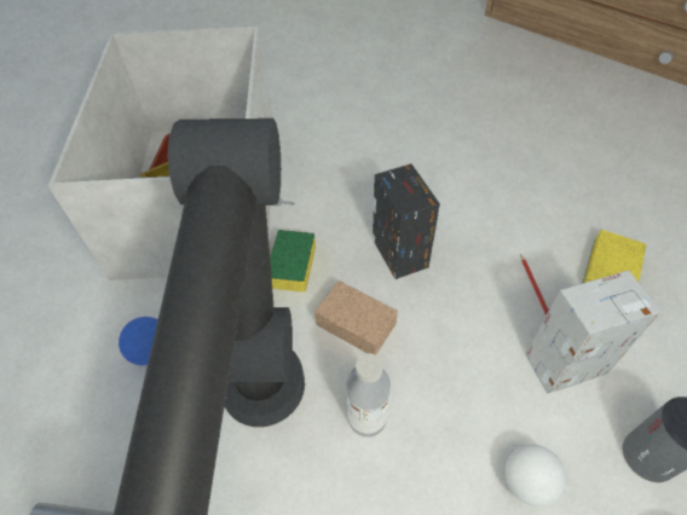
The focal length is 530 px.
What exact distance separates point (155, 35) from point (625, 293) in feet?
2.809

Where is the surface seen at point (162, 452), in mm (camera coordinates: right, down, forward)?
(-135, 146, 397)

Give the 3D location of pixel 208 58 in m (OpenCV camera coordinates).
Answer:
(-0.250, -0.368, 0.970)

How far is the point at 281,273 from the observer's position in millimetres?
829

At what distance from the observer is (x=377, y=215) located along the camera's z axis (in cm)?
83.7

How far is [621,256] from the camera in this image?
2.758 ft

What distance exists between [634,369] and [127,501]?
684 millimetres

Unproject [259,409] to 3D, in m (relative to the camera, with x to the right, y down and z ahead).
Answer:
(-0.111, 0.200, 0.699)

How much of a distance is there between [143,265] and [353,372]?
420 millimetres

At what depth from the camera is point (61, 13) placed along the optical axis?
141.0 centimetres

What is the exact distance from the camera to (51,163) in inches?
41.36

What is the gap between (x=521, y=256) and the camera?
87.6cm

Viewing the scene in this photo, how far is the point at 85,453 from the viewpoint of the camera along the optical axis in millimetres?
705

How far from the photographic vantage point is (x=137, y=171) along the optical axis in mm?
1005

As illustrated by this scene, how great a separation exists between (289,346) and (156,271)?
12.66 inches

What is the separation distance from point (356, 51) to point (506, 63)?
14.02 inches

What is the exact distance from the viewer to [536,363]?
74.5 cm

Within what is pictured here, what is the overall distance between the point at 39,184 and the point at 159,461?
82.1 cm
